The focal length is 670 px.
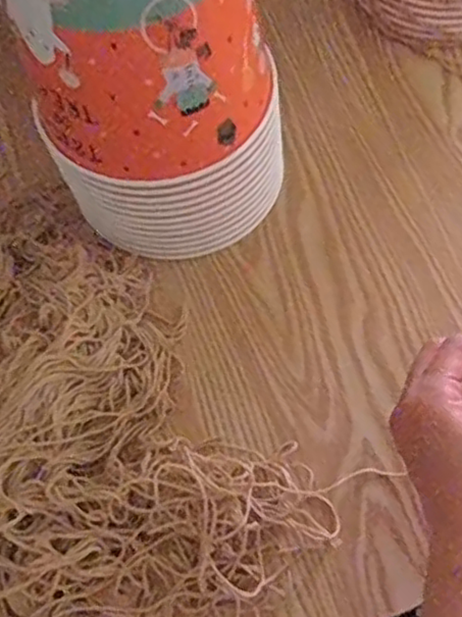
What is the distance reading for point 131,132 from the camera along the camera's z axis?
40.7 cm

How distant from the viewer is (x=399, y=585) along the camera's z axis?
38.9 cm

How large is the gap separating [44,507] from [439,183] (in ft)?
1.198

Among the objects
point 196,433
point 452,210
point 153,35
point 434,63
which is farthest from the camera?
point 434,63

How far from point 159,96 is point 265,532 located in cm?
26.3

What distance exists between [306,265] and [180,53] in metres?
0.183

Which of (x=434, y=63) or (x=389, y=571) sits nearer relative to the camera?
(x=389, y=571)

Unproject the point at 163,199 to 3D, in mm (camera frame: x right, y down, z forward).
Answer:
(-48, -78, 503)

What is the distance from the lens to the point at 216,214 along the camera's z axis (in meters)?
0.508

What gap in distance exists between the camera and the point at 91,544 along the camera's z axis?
38.8 cm

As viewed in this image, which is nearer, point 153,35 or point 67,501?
point 153,35

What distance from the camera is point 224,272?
502 mm

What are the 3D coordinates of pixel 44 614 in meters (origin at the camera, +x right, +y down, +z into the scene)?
(-0.104, 0.173, 0.381)

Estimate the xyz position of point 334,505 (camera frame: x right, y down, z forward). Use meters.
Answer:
(0.065, 0.124, 0.411)

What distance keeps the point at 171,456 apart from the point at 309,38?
389mm

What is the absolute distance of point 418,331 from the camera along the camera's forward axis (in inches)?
18.17

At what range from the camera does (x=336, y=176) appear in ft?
1.751

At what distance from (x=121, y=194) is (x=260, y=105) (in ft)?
0.404

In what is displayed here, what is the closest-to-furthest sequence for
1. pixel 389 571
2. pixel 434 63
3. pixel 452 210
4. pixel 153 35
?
1. pixel 153 35
2. pixel 389 571
3. pixel 452 210
4. pixel 434 63

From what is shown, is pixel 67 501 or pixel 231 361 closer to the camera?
pixel 67 501

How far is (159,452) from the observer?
0.419 metres

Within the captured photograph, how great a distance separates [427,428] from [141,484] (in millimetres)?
183

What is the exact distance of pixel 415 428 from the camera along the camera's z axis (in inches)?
12.60
